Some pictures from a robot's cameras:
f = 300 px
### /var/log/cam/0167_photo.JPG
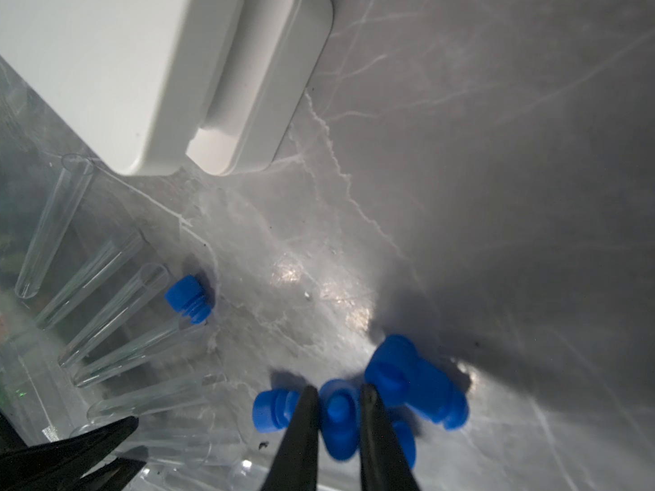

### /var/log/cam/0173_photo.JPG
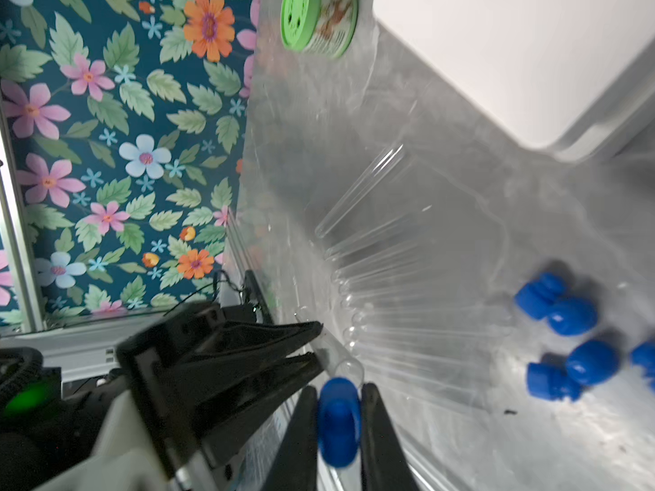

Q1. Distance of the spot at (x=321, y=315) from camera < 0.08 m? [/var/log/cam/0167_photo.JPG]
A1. No.

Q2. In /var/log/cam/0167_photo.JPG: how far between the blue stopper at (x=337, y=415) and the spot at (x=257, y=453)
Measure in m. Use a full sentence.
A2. Between the blue stopper at (x=337, y=415) and the spot at (x=257, y=453), the distance is 0.107 m.

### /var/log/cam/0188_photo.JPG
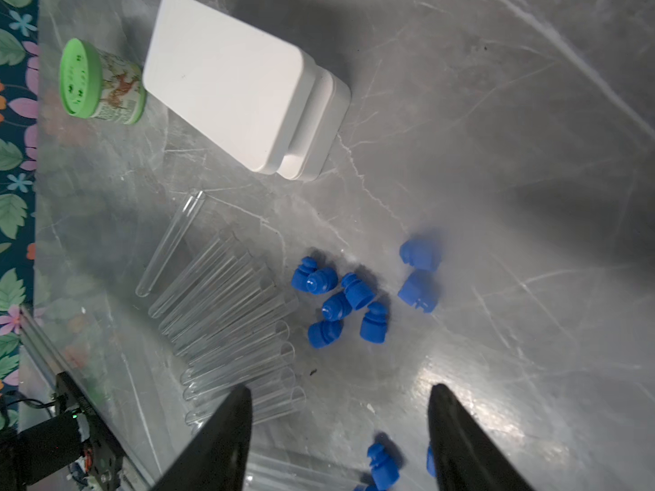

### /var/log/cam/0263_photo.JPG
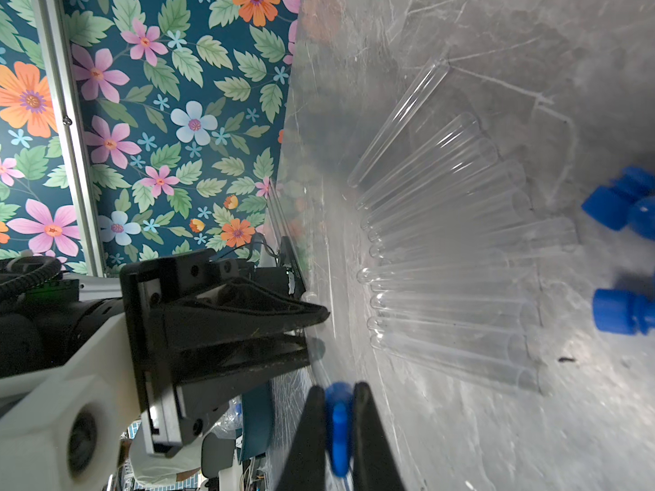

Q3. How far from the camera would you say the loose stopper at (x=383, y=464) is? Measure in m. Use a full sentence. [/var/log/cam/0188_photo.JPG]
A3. The z-distance from the camera to the loose stopper at (x=383, y=464) is 0.193 m.

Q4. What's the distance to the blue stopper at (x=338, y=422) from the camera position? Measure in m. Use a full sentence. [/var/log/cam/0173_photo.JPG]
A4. From the lens, the blue stopper at (x=338, y=422) is about 0.093 m away.

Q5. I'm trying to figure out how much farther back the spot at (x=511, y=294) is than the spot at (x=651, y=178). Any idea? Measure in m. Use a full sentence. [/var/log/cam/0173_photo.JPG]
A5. Relative to the camera, the spot at (x=511, y=294) is deeper than the spot at (x=651, y=178) by 0.051 m.

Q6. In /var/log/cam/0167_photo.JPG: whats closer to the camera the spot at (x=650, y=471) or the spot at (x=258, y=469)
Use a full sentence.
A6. Of the spot at (x=650, y=471) and the spot at (x=258, y=469), the shallower in depth is the spot at (x=650, y=471).

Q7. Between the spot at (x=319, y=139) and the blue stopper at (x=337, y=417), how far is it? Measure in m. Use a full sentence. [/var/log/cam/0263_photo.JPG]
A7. distance from the blue stopper at (x=337, y=417) to the spot at (x=319, y=139) is roughly 0.389 m

